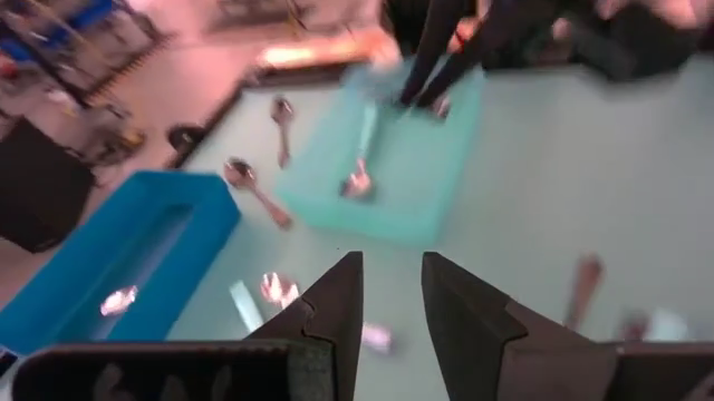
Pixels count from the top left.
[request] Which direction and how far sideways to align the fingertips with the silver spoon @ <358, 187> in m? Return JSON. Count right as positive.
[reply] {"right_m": -0.013}
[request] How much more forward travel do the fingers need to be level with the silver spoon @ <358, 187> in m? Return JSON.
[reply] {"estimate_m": 0.330}
